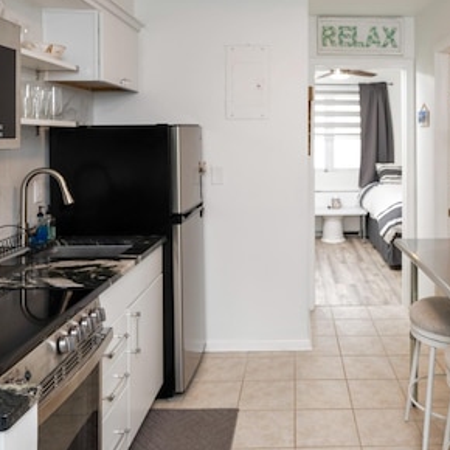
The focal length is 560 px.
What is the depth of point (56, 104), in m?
2.784
